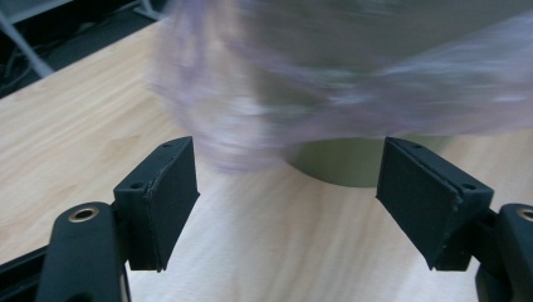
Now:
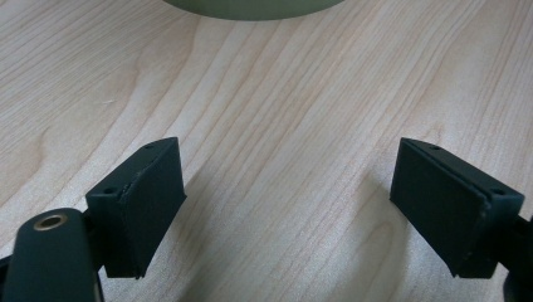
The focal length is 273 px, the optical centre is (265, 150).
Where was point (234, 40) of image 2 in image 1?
[349, 204]
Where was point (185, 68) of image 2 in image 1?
[319, 226]
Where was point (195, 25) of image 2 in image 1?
[320, 190]
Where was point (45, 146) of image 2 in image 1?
[239, 283]
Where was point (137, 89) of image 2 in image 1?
[290, 241]
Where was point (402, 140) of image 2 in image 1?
on the gripper
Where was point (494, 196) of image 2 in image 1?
on the gripper
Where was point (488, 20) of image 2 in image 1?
out of view
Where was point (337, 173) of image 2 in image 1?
out of view
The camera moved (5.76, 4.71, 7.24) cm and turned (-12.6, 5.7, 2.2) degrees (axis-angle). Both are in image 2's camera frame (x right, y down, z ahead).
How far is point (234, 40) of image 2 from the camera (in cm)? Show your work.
Match in image 1: (349, 204)
Lens distortion: small
With the camera's turn undone = (349, 204) rotated by (12.6, -5.7, -2.2) degrees = (320, 140)
Parallax in y = 140 - 40 = 100 px
Pixels from centre = 140 - 150 = -10 px
Depth = (focal length * move down - pixels from centre * move ahead) / parallax = (273 * 4.71 - (-10) * 7.24) / 100 = (1285.83 - (-72.4)) / 100 = 1358.23 / 100 = 13.6 cm
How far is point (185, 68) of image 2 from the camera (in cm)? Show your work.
Match in image 1: (319, 226)
Lens distortion: small
With the camera's turn undone = (319, 226) rotated by (12.6, -5.7, -2.2) degrees = (291, 162)
Parallax in x = 291 - 185 = 106 px
Pixels from centre = 291 - 265 = 26 px
Depth = (focal length * move right - pixels from centre * move ahead) / parallax = (273 * 5.76 - 26 * 7.24) / 106 = (1572.48 - 188.24) / 106 = 1384.24 / 106 = 13.1 cm
